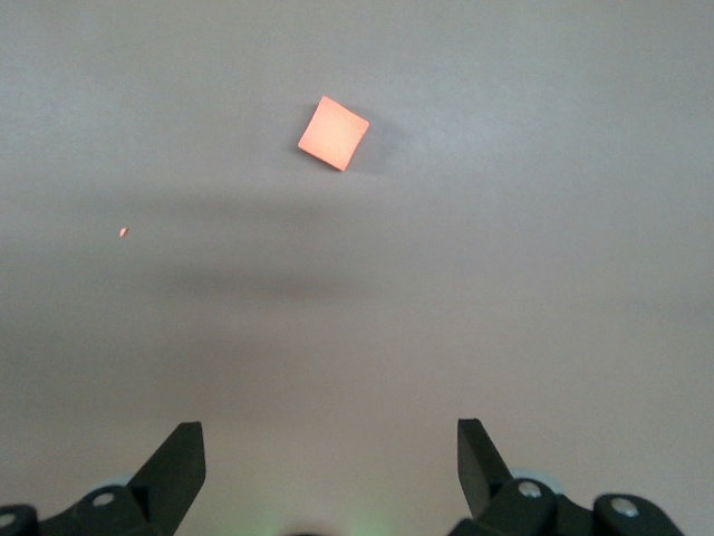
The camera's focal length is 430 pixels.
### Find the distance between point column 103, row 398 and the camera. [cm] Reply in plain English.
From the viewpoint of this photo, point column 103, row 398 is 64.4 centimetres away.

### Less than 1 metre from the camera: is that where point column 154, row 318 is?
Yes

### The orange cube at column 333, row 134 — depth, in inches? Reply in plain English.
Seen from the camera, the orange cube at column 333, row 134 lies at a depth of 19.7 inches.

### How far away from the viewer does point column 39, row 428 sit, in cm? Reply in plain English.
The z-distance from the camera to point column 39, row 428 is 65.9 centimetres.

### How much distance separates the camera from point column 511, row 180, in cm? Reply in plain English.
The estimated depth of point column 511, row 180 from the camera is 56.0 centimetres.

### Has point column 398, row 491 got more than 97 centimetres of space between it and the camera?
No

